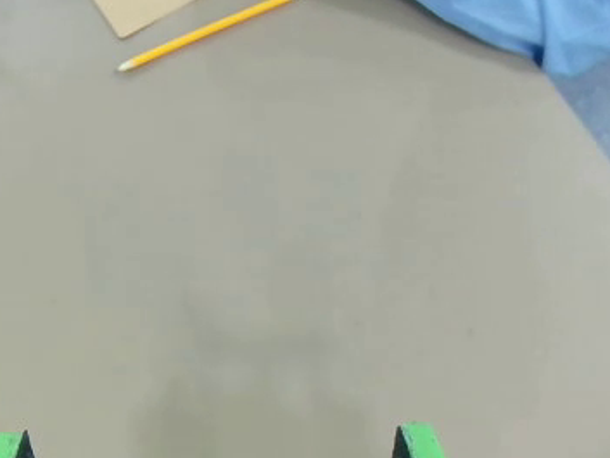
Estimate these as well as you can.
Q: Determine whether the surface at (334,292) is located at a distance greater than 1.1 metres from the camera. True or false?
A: False
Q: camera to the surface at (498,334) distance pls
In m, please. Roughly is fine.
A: Approx. 0.48 metres
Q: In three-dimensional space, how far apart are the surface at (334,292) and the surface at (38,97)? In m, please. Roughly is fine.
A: Approx. 0.30 metres
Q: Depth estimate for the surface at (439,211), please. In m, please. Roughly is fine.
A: Approx. 0.50 metres
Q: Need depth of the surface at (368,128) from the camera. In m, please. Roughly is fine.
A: Approx. 0.51 metres
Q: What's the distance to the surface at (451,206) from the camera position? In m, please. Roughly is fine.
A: Approx. 0.50 metres
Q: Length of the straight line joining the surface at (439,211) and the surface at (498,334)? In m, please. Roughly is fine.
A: Approx. 0.11 metres
